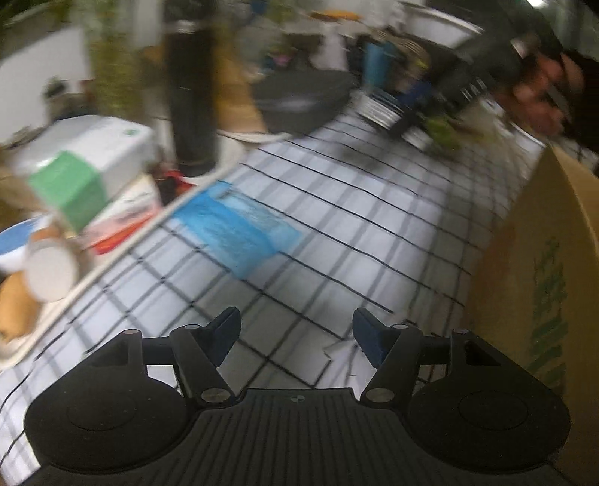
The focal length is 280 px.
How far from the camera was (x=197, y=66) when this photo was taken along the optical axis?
0.24 m

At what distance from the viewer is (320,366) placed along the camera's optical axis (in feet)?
0.64

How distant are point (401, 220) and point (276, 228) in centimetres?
15.0

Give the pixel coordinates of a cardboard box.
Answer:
(539, 269)

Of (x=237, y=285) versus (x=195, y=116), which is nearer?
(x=237, y=285)

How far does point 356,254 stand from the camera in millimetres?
273

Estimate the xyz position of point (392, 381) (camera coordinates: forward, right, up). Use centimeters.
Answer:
(6.5, 2.5, -3.5)

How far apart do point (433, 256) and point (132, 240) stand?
0.32 meters

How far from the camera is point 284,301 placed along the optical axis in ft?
0.76

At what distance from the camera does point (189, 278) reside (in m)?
0.24

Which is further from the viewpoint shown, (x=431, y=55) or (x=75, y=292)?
(x=431, y=55)

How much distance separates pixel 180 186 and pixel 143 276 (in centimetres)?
12.6

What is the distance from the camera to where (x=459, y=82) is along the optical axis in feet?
0.51

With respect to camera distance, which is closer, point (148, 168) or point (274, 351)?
point (274, 351)

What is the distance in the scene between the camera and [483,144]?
1.709ft

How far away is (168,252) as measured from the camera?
25.5 centimetres

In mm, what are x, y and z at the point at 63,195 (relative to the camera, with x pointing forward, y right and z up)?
(186, -217, 50)

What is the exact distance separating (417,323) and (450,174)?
0.30m
